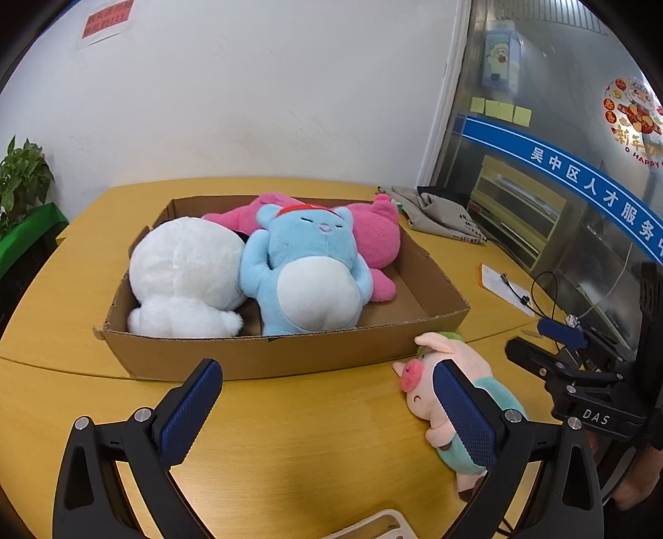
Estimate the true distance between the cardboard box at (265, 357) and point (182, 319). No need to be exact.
about 11 centimetres

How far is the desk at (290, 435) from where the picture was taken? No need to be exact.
about 25 centimetres

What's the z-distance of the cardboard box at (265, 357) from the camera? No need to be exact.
about 26 centimetres

